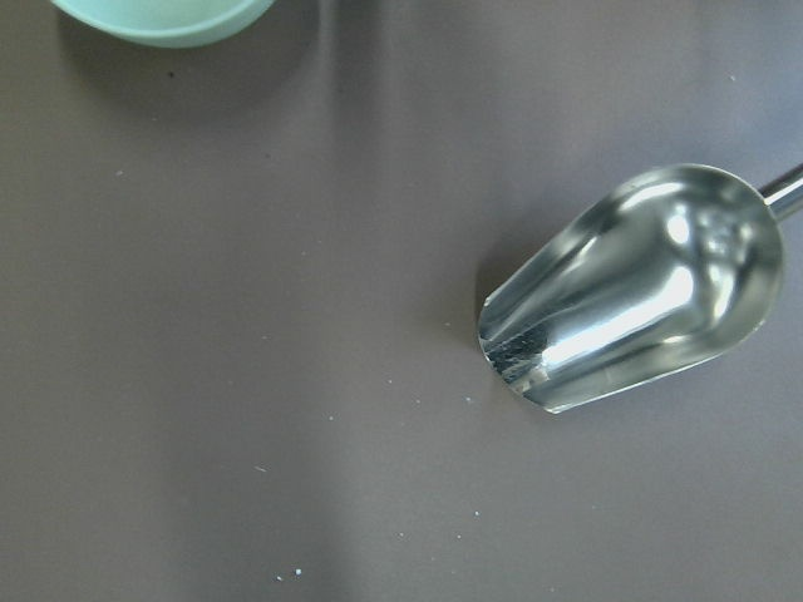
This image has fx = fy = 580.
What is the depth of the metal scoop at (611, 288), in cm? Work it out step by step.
Real span ≈ 14.9 cm
Edges: (479, 335), (778, 231)
Apparent span = sqrt((778 - 479)^2 + (335 - 231)^2) = 317 px
Depth = focal length * real span / apparent span = 580 * 14.9 / 317 = 27.3 cm
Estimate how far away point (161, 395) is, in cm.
31.0
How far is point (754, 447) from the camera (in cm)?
32.1
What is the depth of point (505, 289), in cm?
29.1
